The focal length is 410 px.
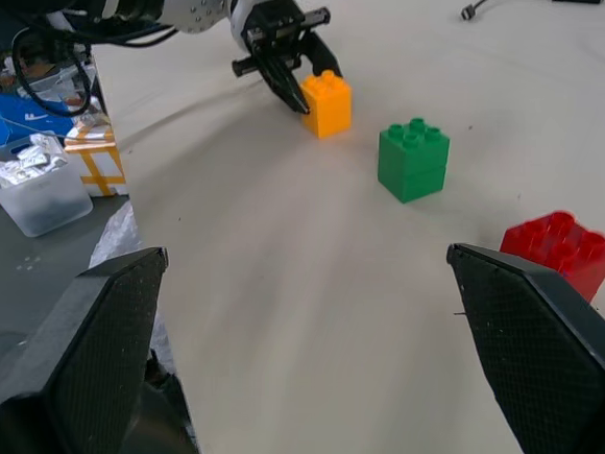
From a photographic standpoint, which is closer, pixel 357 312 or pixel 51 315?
pixel 51 315

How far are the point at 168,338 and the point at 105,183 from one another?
1435mm

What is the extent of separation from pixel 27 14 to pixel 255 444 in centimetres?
30.2

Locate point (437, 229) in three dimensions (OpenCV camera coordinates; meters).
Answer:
(0.077, 0.001, 0.239)

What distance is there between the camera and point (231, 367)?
185mm

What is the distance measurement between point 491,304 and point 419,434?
0.091 m

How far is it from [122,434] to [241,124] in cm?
32.0

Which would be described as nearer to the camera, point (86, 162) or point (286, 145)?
point (286, 145)

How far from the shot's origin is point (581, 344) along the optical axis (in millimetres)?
62

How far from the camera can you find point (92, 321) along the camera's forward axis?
65 mm

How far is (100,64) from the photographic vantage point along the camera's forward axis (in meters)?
0.530

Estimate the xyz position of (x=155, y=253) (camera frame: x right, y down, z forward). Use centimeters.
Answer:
(-3.6, 0.6, 10.1)

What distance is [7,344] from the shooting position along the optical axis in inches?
13.76

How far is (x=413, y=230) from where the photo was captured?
240 mm

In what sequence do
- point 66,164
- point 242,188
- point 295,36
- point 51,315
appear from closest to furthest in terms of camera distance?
point 51,315
point 242,188
point 295,36
point 66,164

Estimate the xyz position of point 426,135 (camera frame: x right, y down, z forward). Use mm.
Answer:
(72, -54, 244)

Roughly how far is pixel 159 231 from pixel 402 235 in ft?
0.495

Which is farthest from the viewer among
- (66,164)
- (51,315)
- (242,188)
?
(66,164)

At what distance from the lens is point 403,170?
247mm

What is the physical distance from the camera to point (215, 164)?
0.319 m

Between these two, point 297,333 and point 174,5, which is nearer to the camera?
point 297,333

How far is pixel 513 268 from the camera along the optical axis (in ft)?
0.262
